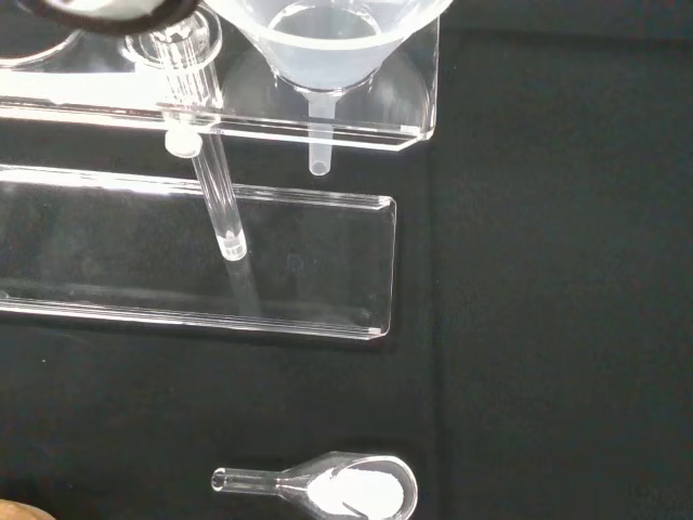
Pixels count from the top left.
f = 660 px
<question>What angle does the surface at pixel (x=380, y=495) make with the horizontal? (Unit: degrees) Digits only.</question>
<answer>9</answer>
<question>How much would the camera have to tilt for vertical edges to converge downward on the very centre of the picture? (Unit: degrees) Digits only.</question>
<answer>27</answer>
